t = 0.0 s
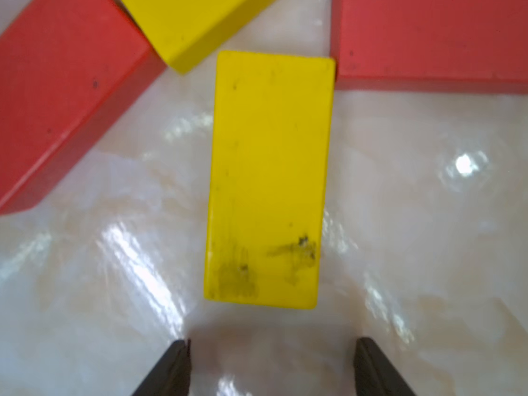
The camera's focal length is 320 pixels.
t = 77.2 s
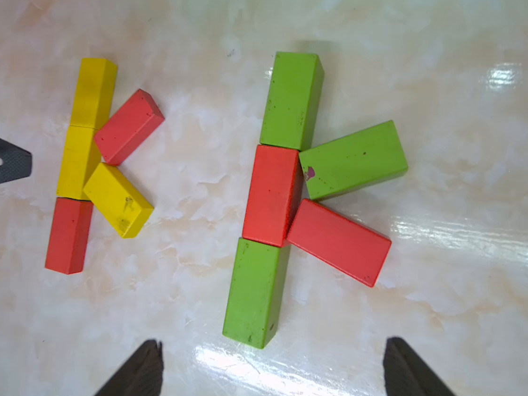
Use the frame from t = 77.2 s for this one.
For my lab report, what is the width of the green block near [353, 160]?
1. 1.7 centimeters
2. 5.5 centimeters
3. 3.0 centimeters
3
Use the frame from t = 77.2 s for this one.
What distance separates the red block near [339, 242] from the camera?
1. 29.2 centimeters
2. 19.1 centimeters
2
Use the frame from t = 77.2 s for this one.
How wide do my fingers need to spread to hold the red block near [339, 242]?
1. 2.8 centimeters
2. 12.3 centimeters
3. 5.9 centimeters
1
